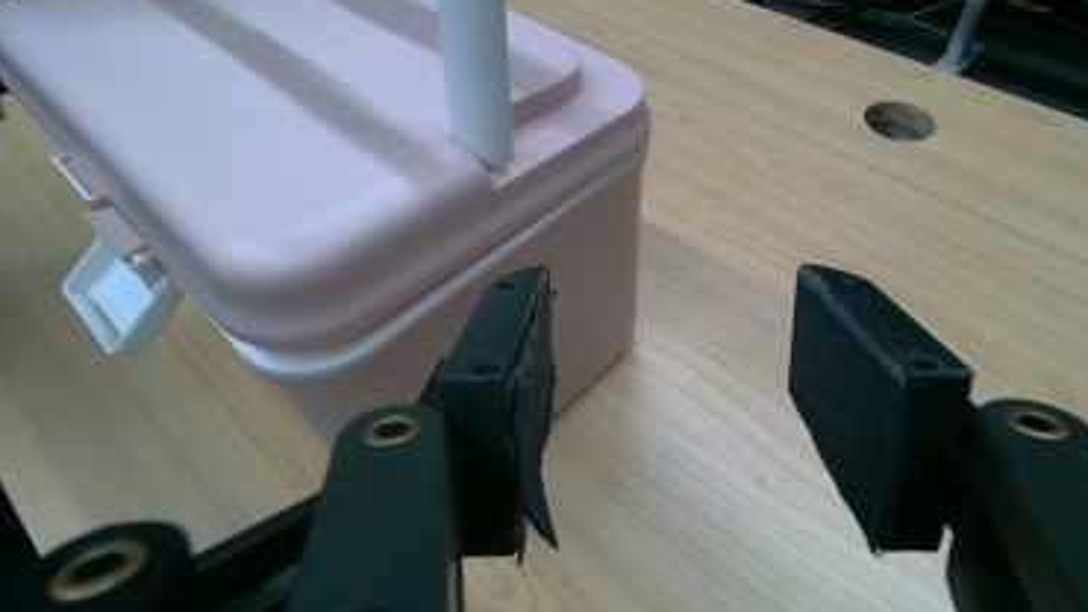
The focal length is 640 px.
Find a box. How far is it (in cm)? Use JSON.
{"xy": [316, 180], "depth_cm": 17.7}
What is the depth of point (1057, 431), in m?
0.065
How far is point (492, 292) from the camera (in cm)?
9.5
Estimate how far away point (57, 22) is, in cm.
23.4
